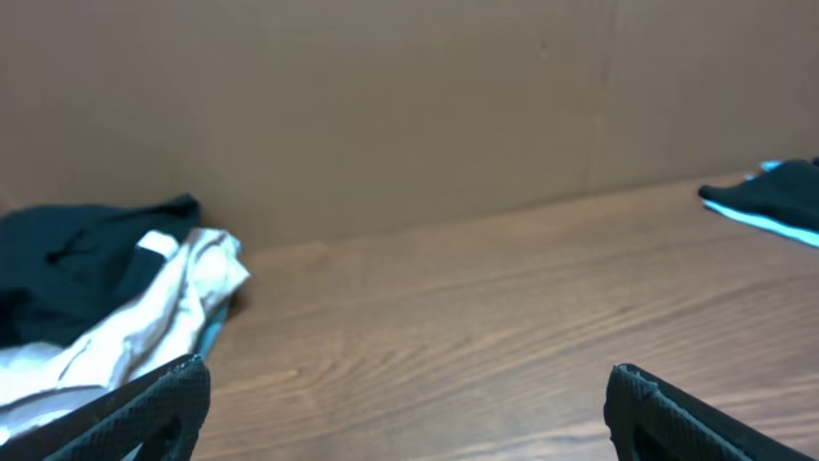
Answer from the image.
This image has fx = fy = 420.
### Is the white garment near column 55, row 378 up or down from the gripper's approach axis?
down

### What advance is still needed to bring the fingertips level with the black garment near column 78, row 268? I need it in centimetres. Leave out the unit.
24.7

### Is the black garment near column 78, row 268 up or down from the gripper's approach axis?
down

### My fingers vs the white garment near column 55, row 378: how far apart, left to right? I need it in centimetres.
left 26.8

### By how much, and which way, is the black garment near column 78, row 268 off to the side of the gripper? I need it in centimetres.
left 30.0

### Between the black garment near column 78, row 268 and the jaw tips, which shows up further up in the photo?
the black garment near column 78, row 268

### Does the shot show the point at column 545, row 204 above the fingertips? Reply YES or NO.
YES

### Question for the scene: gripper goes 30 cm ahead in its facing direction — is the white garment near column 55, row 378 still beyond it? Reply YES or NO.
NO

